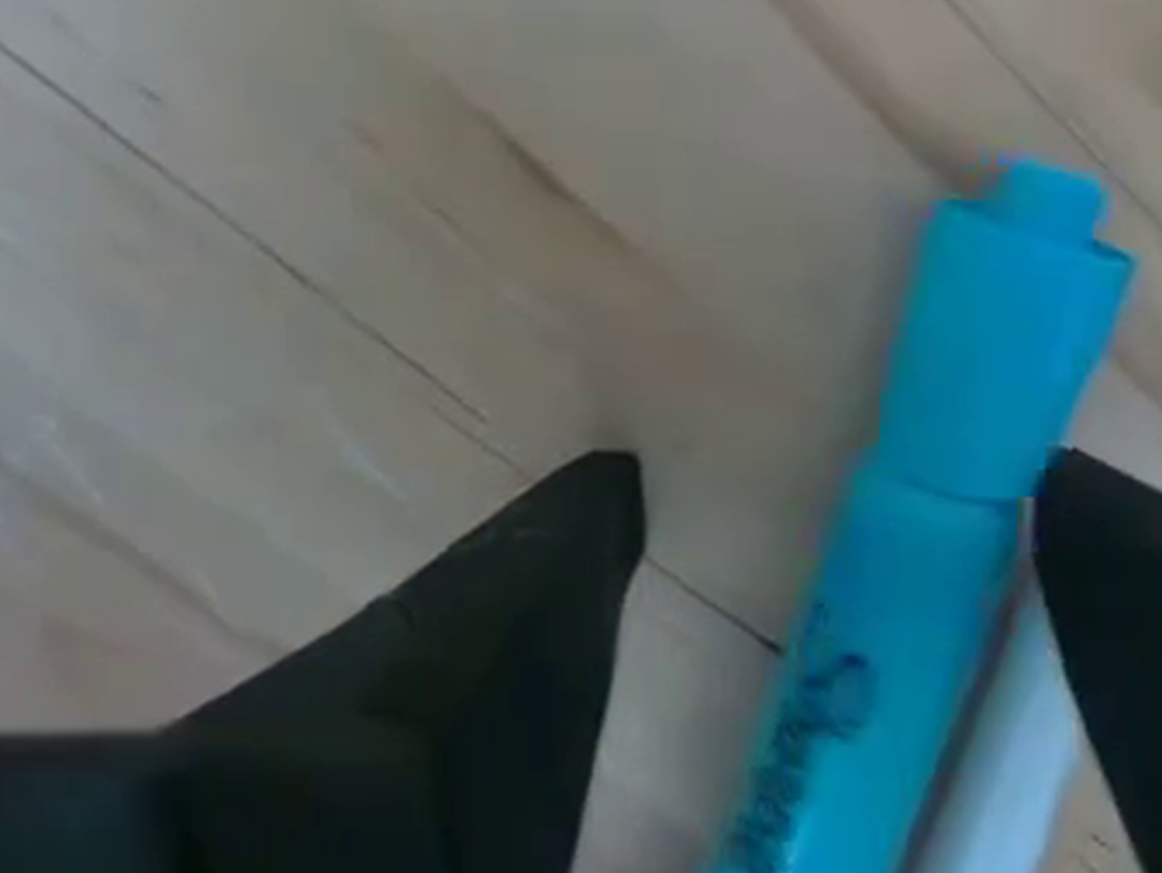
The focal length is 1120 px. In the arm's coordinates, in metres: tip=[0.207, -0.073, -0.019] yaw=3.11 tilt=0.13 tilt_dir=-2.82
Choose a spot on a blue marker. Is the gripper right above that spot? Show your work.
Blue marker: at (939, 529)
Spot straight below the gripper: (825, 485)
Error right in the picture ≈ 0.008 m
Error up in the picture ≈ 0.001 m
Picture right, in the arm's axes = (cos(yaw), sin(yaw)) = (cos(3.11), sin(3.11)) = (-1.000, 0.032)
Picture up, in the arm's axes = (-sin(yaw), cos(yaw)) = (-0.032, -1.000)
Move = error right * picture right + error up * picture up = 0.008 * (-1.000, 0.032) + 0.001 * (-0.032, -1.000) = (-0.008, -0.001) m
Target = tip + move = (0.207, -0.073) + (-0.008, -0.001) = (0.199, -0.074) m
Distance to move = sqrt((-0.008)^2 + (-0.001)^2) = 0.008 m
Lined up (within 0.02 m)? 0.008 < 0.02, so yes
